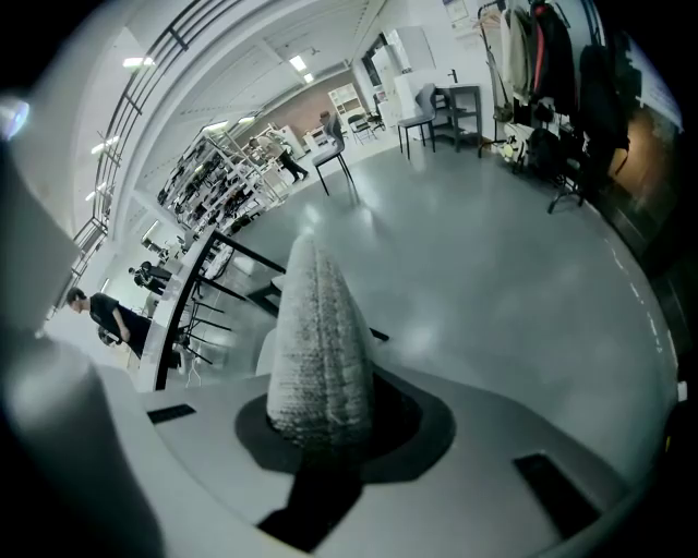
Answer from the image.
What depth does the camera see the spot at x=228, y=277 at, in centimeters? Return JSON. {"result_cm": 192.6}
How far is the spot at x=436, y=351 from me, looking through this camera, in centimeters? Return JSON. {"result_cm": 67.4}
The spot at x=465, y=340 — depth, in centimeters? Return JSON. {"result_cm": 64.2}
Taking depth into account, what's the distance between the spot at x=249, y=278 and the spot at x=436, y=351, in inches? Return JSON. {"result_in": 73.2}
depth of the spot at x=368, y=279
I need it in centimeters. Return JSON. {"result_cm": 103.6}
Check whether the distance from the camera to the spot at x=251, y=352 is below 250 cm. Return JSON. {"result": true}
